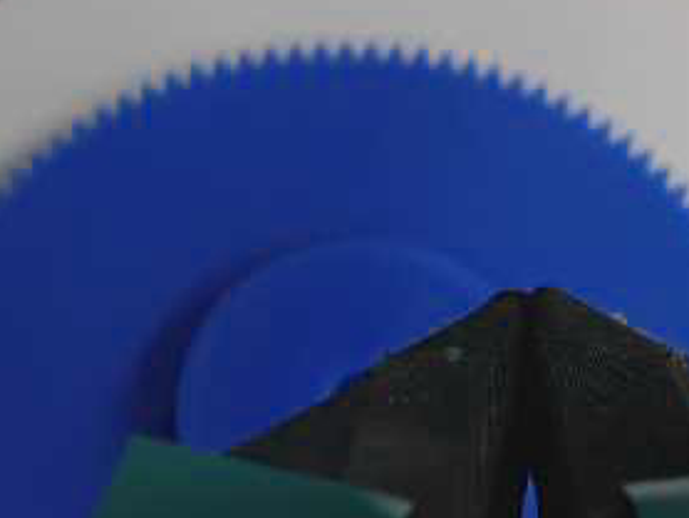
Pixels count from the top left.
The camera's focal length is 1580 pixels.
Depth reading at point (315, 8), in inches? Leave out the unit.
12.5
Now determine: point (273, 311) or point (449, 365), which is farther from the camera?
point (273, 311)
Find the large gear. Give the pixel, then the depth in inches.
(338, 189), 10.8 inches
